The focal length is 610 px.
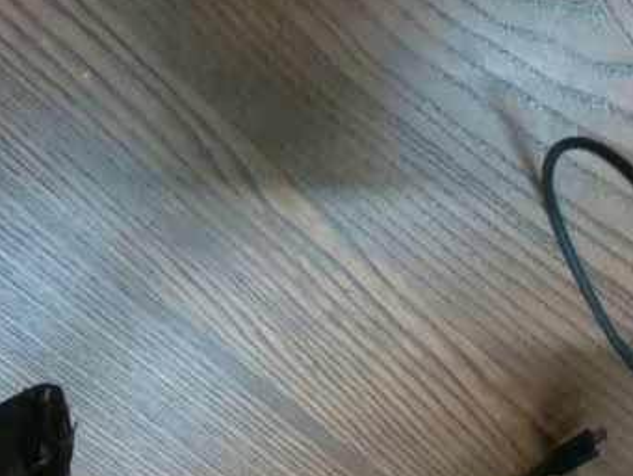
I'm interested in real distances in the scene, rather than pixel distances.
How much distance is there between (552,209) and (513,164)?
0.080 ft

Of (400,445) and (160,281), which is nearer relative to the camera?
(160,281)

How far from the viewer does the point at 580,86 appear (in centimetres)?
20.7

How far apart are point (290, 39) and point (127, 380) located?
0.155 metres

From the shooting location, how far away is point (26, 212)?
23.2cm

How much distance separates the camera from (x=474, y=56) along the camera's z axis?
0.205m

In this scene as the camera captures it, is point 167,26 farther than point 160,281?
No

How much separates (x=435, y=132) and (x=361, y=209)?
0.040 metres

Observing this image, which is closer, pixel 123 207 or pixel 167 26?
pixel 167 26

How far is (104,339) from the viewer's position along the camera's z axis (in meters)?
0.254

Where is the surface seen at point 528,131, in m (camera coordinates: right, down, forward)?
(0.078, -0.039, 0.215)

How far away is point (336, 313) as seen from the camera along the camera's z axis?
24.6 cm

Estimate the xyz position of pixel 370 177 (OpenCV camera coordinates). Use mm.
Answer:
(20, -22, 223)

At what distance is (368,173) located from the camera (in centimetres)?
22.3

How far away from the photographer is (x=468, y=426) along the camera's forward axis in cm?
26.8

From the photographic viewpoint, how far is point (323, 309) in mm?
246

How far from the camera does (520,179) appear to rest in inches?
8.74

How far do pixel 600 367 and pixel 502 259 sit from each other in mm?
72

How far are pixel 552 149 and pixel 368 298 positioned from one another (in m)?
0.092

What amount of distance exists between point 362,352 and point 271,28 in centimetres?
13.3

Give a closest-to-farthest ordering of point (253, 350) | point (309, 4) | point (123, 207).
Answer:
point (309, 4) < point (123, 207) < point (253, 350)

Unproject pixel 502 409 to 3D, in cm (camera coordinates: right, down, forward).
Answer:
(8.2, 7.6, 26.4)

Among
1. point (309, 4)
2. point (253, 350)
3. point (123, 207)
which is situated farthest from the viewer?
point (253, 350)
